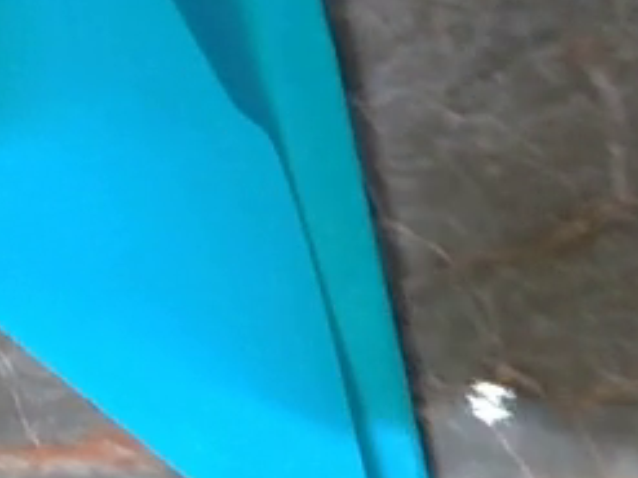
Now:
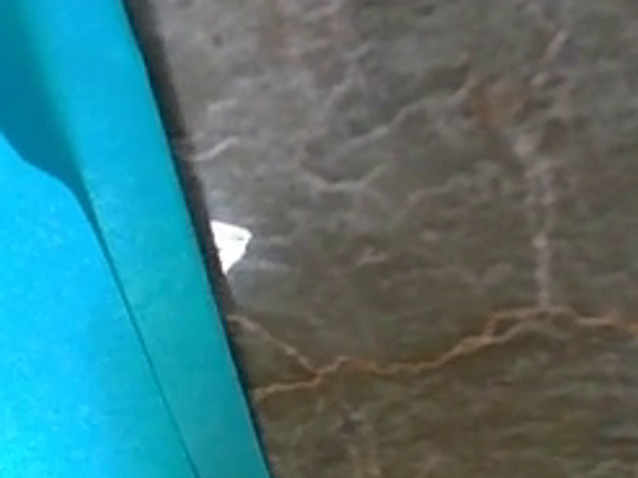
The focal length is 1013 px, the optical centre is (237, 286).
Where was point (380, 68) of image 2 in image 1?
[500, 32]
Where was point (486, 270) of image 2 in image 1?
[577, 173]
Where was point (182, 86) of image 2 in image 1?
[359, 53]
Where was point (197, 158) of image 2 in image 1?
[368, 105]
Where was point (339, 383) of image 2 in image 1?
[469, 270]
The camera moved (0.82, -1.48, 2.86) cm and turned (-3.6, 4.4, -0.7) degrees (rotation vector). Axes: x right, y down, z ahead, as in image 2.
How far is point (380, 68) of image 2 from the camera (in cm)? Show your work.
In image 1: (500, 32)
Lens distortion: small
With the camera's turn undone = (500, 32) rotated by (3.6, -4.4, 0.7) degrees = (426, -29)
Parallax in y = -29 - 68 = -97 px
Pixels from centre = -29 - 286 = -315 px
Depth = (focal length × move down - pixels from centre × move ahead) / parallax = (1013 × (-1.48) - (-315) × 2.86) / (-97) = (-1499.24 - (-900.9)) / (-97) = -598.34 / (-97) = 6.2 cm
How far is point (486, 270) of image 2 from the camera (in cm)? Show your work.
In image 1: (577, 173)
Lens distortion: small
With the camera's turn undone = (577, 173) rotated by (3.6, -4.4, 0.7) degrees = (497, 115)
Parallax in y = 115 - 270 = -155 px
Pixels from centre = 115 - 286 = -171 px
Depth = (focal length × move down - pixels from centre × move ahead) / parallax = (1013 × (-1.48) - (-171) × 2.86) / (-155) = (-1499.24 - (-489.06)) / (-155) = -1010.18 / (-155) = 6.5 cm
